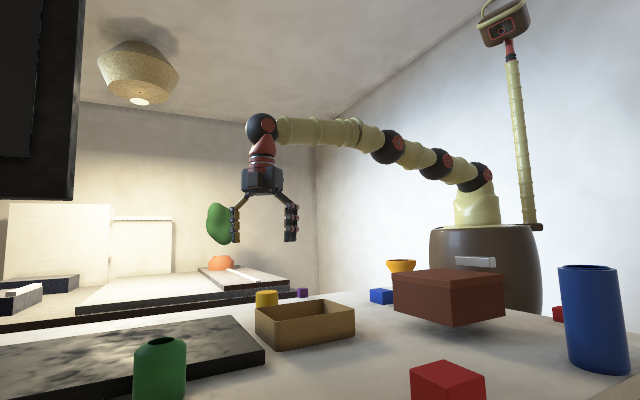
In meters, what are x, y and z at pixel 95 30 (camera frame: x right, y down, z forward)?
(-1.784, -1.347, 2.475)

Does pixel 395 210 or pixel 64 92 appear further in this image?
pixel 395 210

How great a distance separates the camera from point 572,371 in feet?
1.341

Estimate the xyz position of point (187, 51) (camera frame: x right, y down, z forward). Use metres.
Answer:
(-1.186, -1.329, 2.786)

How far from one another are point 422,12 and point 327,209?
2.769m

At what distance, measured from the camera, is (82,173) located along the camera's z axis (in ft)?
11.773

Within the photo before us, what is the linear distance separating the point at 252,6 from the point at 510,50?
1814mm

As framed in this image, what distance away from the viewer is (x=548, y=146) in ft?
6.418

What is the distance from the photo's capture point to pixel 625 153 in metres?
1.629

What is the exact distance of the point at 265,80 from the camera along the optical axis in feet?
10.952

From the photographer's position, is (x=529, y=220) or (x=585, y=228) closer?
(x=529, y=220)

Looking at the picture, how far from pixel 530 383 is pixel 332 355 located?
26.3cm

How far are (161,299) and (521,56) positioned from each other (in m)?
2.907

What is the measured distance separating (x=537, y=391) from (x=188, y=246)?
4136 millimetres

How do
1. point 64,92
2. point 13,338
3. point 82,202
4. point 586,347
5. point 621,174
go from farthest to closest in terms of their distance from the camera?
point 82,202 → point 621,174 → point 13,338 → point 64,92 → point 586,347

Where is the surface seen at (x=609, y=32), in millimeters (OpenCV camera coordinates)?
(1581, -915, 1700)

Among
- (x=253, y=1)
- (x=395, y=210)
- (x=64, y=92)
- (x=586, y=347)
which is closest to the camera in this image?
(x=586, y=347)

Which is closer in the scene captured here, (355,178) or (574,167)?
(574,167)

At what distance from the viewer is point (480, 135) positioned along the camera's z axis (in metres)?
2.380

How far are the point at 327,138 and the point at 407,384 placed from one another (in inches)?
24.02

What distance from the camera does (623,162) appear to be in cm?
163.5

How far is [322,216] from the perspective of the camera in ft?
15.427

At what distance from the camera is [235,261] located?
166.71 inches
